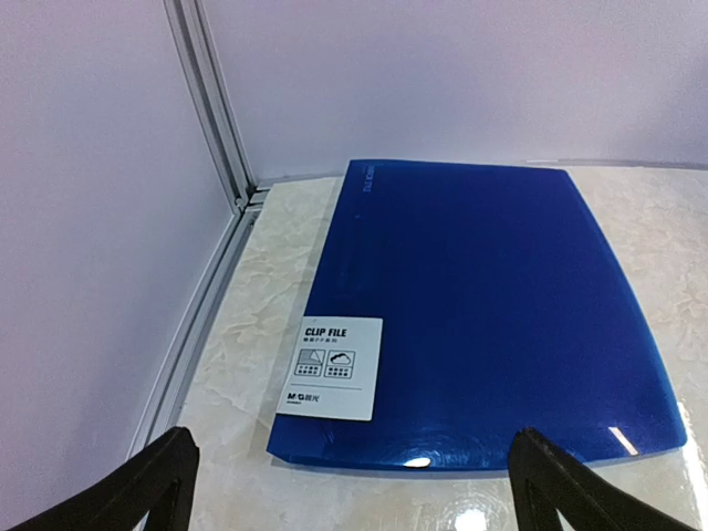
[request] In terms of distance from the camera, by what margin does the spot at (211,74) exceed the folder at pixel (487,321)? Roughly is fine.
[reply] About 13 cm further away.
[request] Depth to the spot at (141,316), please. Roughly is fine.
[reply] 28 cm or so.
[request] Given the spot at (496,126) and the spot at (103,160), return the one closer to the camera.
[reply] The spot at (103,160), I think.
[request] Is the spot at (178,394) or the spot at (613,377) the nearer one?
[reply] It's the spot at (613,377).
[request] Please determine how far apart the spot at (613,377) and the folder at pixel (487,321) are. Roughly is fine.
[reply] Close to 9 cm.
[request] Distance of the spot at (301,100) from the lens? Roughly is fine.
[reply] Estimated at 40 cm.
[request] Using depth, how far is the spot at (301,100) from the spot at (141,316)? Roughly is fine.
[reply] It's about 28 cm.
